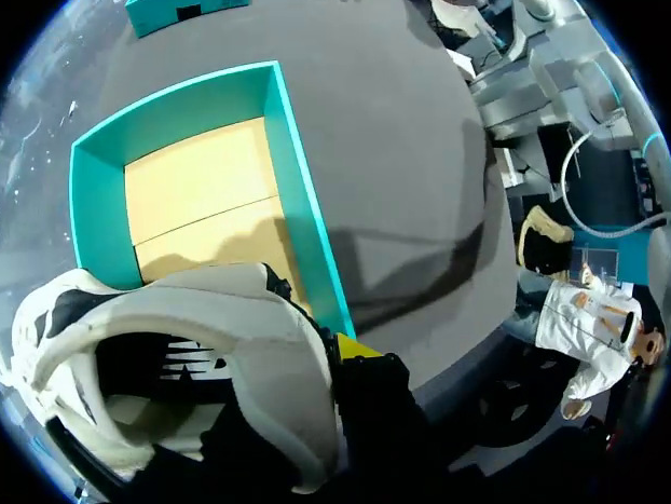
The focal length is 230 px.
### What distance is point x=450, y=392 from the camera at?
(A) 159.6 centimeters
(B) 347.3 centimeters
A

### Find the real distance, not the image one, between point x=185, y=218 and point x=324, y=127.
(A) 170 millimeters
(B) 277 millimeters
B

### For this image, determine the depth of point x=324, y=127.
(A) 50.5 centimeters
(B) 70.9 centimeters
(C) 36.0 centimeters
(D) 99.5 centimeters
C

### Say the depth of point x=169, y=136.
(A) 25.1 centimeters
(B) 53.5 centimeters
A

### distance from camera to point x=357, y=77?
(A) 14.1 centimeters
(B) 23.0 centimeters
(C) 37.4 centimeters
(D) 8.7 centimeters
C

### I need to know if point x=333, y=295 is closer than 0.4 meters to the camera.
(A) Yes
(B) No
A

